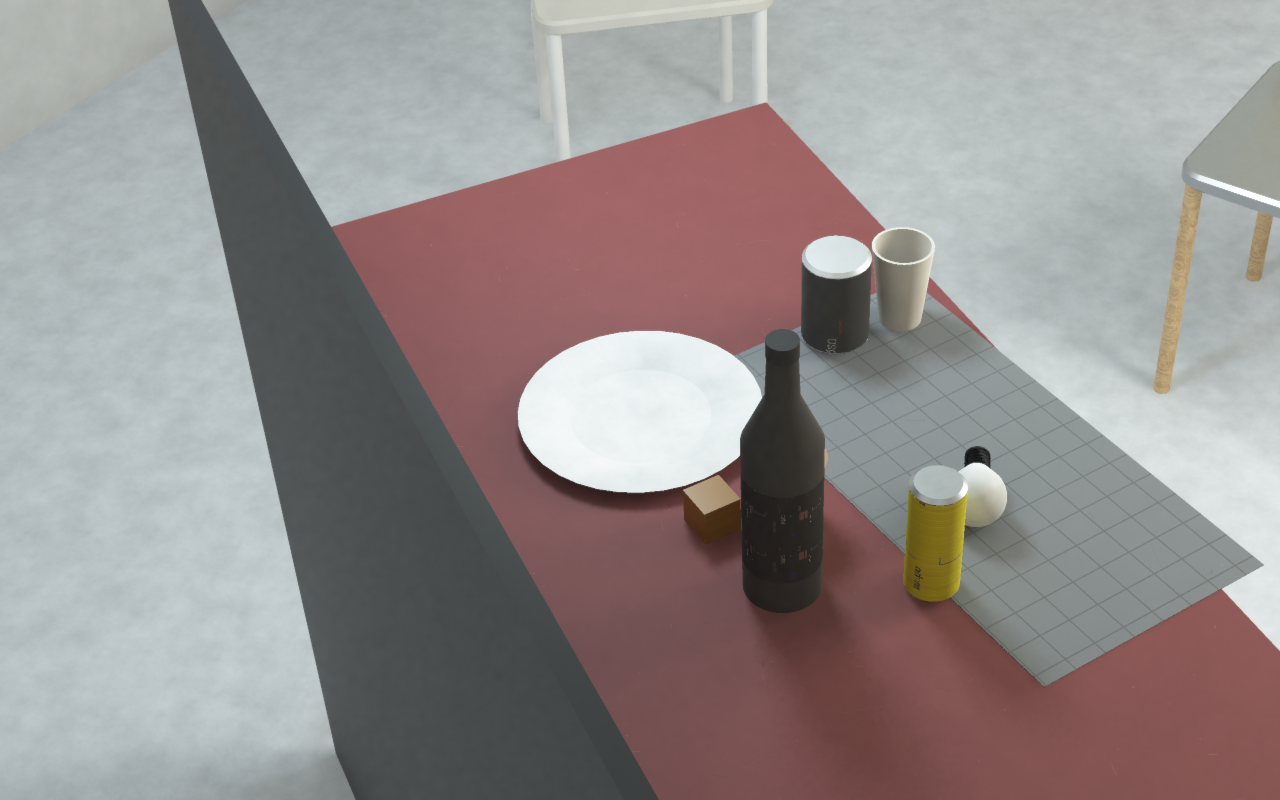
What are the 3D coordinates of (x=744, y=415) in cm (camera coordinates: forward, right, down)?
(211.0, 10.8, 1.6)

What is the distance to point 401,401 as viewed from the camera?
5.237 feet

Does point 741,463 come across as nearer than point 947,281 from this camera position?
Yes

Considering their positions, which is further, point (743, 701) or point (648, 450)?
point (648, 450)

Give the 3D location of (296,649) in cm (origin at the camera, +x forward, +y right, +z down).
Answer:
(315.3, -53.3, 38.7)

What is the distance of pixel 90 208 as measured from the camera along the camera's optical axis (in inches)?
160.77

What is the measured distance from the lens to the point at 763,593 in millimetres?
1905

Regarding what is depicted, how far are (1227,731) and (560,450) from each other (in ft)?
2.327

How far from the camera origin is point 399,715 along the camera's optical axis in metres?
2.187

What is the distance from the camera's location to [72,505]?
342.4cm

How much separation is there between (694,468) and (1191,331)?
1.848 m

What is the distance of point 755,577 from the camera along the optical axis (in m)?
1.899

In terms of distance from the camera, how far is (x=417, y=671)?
1.962 m

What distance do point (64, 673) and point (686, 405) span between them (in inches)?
56.35

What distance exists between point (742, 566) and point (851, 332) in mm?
364

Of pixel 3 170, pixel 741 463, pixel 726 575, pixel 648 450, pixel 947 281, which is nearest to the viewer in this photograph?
pixel 741 463

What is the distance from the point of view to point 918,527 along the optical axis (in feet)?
6.089

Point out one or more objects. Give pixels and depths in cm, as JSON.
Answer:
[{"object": "can", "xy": [935, 533], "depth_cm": 185.1}, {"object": "bulb", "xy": [982, 489], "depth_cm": 194.9}]
